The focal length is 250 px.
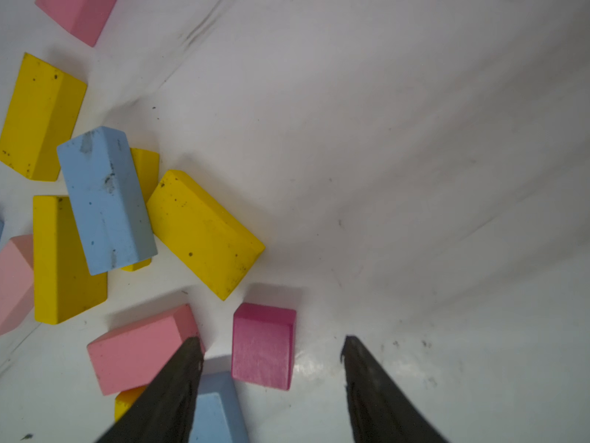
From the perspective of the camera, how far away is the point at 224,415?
0.124m

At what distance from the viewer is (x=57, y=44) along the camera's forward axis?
133mm

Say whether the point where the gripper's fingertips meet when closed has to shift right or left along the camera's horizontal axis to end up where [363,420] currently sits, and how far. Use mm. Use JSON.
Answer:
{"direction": "right", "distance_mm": 31}

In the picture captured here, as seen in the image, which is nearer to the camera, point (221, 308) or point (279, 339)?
point (279, 339)

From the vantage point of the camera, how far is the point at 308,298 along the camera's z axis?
5.15 inches

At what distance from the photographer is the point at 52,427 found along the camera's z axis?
6.16 inches

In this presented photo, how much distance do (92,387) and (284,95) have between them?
0.671 feet

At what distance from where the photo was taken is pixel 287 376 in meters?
0.117

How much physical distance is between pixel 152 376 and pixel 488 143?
0.641 ft

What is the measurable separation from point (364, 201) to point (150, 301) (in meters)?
0.131

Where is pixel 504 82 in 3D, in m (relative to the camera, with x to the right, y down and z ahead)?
(0.089, -0.055, 0.114)

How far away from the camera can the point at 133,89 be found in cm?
13.0

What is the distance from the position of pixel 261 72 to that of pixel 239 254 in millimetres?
86

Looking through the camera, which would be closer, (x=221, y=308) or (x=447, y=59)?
(x=447, y=59)

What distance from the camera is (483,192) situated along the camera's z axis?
0.119m

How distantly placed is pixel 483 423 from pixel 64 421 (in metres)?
0.246

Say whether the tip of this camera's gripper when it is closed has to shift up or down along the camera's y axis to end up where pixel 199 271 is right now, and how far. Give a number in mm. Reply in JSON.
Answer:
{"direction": "up", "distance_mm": 24}

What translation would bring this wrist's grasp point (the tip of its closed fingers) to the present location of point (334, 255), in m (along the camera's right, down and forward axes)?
(0.029, -0.032, 0.031)

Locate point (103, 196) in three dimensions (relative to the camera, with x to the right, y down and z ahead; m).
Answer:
(-0.088, -0.011, 0.105)

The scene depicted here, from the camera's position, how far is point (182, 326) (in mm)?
127

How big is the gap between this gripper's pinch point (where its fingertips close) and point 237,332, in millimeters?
29

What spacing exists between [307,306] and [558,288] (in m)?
0.107

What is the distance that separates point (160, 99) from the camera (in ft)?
0.424

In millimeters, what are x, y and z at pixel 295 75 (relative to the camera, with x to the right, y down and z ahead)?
(0, -68, 122)
